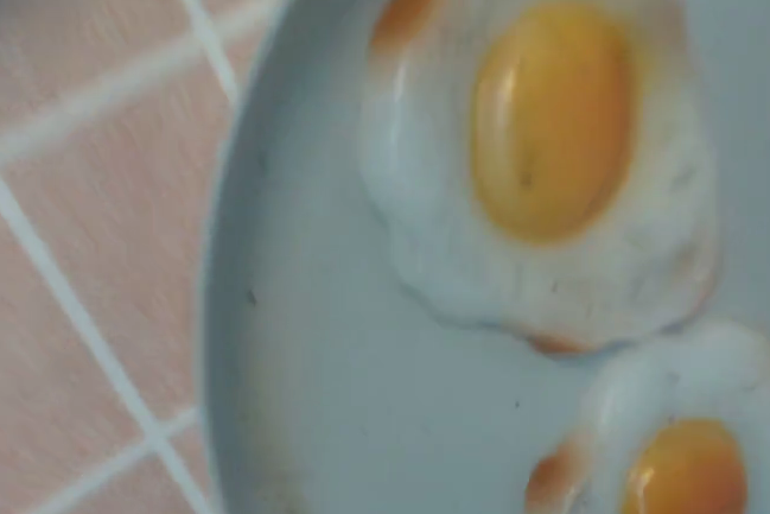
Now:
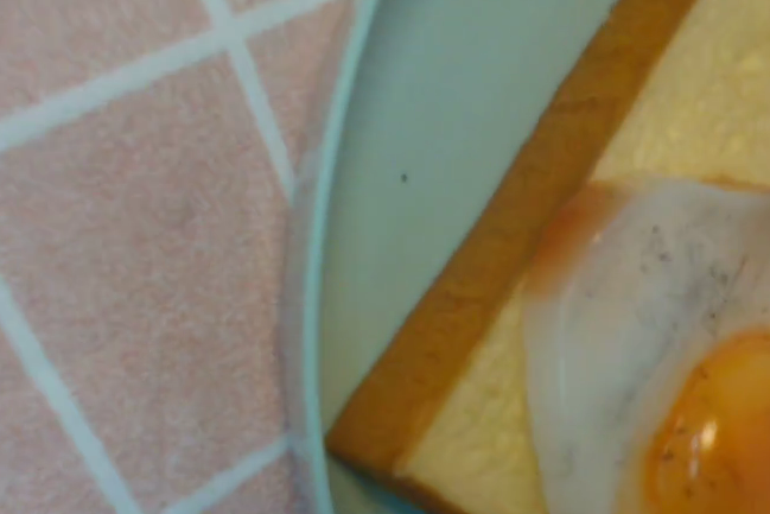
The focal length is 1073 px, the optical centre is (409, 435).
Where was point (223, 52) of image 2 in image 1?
moved
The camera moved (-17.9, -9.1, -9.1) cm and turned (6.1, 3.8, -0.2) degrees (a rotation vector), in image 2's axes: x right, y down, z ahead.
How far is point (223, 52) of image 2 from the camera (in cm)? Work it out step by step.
Match in image 1: it moved, so can't triangulate
Depth ≈ 14.2 cm
